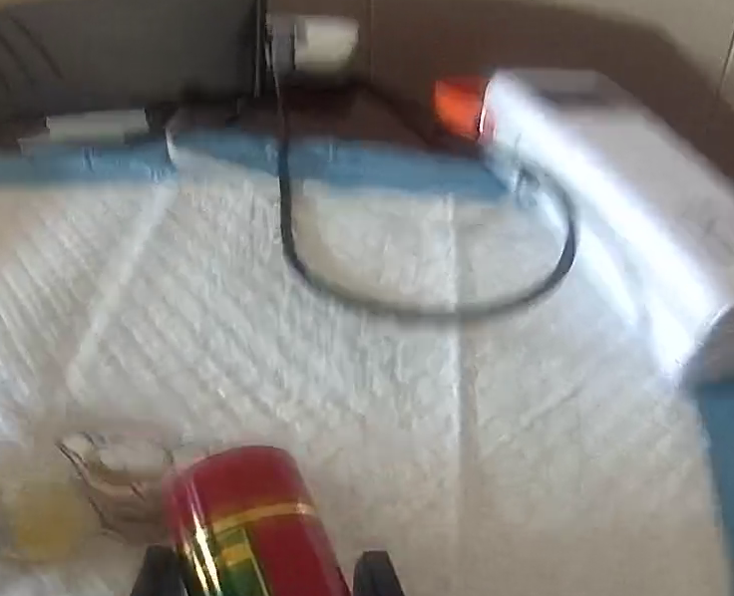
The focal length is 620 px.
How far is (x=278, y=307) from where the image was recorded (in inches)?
7.86

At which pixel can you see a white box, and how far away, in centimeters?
(641, 217), 18.8 centimeters

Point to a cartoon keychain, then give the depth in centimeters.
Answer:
(114, 467), 13.5 centimeters

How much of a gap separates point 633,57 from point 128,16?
0.367 m

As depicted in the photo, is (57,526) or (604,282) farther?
(604,282)

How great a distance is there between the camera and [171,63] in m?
0.269

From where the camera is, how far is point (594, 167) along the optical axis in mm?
206

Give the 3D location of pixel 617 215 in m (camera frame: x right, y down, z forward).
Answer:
(0.085, -0.030, 0.196)

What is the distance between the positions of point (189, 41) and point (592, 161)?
0.186 m

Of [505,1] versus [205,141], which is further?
[505,1]

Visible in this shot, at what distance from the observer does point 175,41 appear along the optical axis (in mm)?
267

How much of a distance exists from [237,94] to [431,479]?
0.200 m

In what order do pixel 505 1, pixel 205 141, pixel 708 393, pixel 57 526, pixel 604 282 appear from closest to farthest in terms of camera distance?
pixel 57 526, pixel 708 393, pixel 604 282, pixel 205 141, pixel 505 1

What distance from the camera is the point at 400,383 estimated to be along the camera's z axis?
0.179m

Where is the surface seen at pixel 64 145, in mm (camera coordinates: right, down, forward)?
(-140, -78, 264)

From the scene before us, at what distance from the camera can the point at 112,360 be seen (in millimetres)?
178

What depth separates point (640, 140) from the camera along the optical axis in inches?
8.86

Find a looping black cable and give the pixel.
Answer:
[427, 312]

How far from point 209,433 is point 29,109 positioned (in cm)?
21.9

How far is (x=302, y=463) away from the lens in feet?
0.514
